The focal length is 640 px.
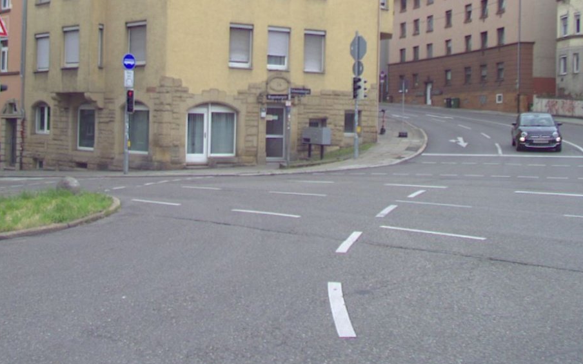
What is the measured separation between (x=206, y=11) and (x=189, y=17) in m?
0.74

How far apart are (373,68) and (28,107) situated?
16.6 meters

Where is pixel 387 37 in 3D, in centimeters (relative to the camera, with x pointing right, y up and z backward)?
(472, 693, -3197)

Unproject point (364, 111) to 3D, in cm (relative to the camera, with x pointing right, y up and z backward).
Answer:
(320, 309, -2920)

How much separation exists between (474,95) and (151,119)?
44130 mm

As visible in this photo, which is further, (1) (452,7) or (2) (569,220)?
(1) (452,7)

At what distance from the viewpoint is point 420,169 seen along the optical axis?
71.0 feet

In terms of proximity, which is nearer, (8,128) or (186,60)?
(186,60)

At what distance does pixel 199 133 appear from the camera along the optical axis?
2597 cm

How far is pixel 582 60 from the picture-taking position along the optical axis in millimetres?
49127

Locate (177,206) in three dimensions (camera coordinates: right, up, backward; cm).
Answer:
(-224, -46, -1252)

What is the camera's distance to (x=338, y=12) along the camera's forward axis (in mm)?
28041

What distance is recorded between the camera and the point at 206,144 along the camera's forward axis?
2582 cm

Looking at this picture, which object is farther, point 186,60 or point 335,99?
point 335,99

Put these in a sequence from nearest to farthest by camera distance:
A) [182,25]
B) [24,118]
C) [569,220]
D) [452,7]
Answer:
[569,220], [182,25], [24,118], [452,7]

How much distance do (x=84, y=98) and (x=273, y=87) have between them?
7990 millimetres

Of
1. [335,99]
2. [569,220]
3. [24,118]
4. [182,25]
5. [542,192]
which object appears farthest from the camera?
[24,118]

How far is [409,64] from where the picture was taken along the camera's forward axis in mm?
73374

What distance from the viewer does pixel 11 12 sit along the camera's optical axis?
1201 inches

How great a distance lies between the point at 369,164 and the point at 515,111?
1447 inches

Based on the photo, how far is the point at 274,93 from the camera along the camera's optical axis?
88.0 ft

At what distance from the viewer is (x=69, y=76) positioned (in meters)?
26.6

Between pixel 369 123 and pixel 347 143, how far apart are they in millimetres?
1406
